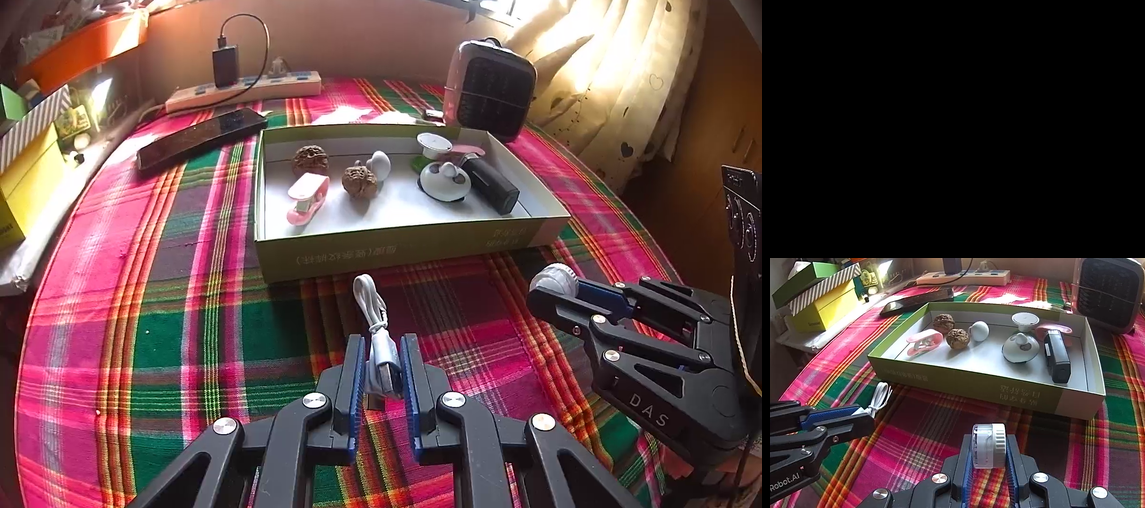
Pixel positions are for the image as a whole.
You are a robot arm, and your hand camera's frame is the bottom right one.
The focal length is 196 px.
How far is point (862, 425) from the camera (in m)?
0.127
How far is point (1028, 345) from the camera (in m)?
0.207
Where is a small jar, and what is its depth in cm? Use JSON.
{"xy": [989, 446], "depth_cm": 10.2}
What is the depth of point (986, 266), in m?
0.441
